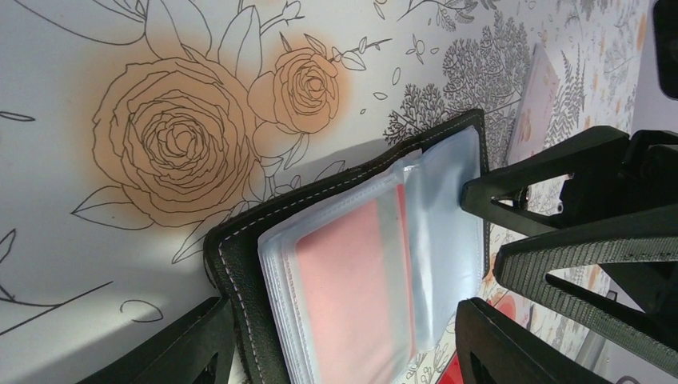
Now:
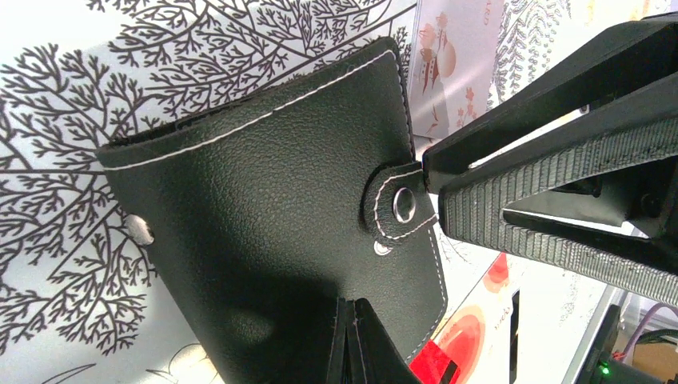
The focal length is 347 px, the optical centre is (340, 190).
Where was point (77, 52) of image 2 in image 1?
[437, 89]
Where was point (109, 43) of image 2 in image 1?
[443, 88]
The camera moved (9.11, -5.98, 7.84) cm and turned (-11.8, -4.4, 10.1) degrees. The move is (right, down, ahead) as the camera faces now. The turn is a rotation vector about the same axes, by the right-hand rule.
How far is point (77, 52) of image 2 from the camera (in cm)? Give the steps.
Match in image 1: (437, 89)
Lens distortion: small
Without the rotation = (437, 89) rotated by (11.8, 4.4, -10.1) degrees = (449, -19)
Disparity in x = 449 - 77 = 372 px
Pixels from centre = 449 - 340 = 109 px
Depth = (focal length * move right - pixels from centre * move ahead) / disparity = (347 * 9.11 - 109 * 7.84) / 372 = (3161.17 - 854.56) / 372 = 2306.61 / 372 = 6.2 cm
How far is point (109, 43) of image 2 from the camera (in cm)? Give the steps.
Match in image 1: (443, 88)
Lens distortion: small
Without the rotation = (443, 88) rotated by (11.8, 4.4, -10.1) degrees = (455, -21)
Disparity in x = 455 - 109 = 346 px
Pixels from centre = 455 - 340 = 115 px
Depth = (focal length * move right - pixels from centre * move ahead) / disparity = (347 * 9.11 - 115 * 7.84) / 346 = (3161.17 - 901.6) / 346 = 2259.57 / 346 = 6.5 cm
